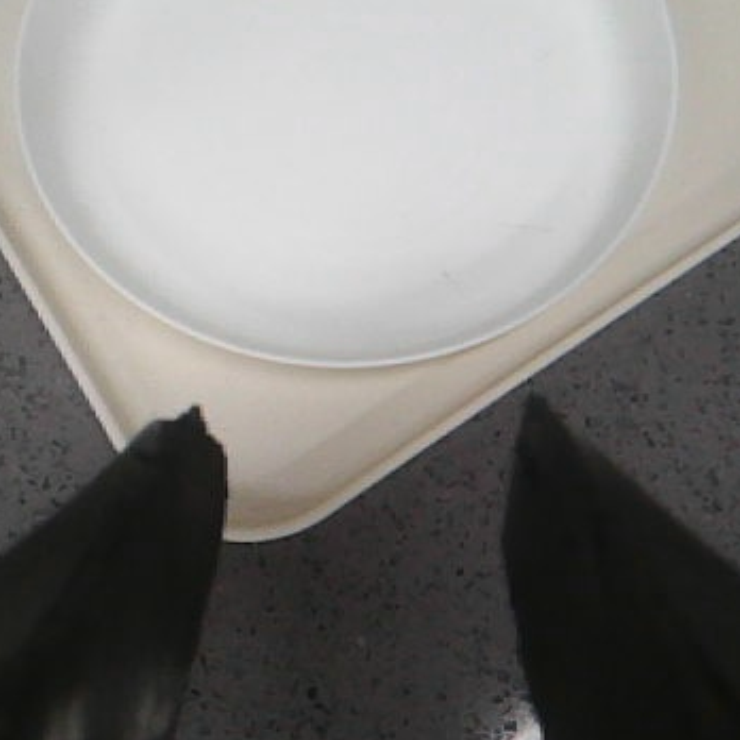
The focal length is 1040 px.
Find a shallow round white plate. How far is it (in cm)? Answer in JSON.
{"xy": [345, 75], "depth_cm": 31.2}
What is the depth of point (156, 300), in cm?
27.5
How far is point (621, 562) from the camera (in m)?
0.089
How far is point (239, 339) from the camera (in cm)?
27.2
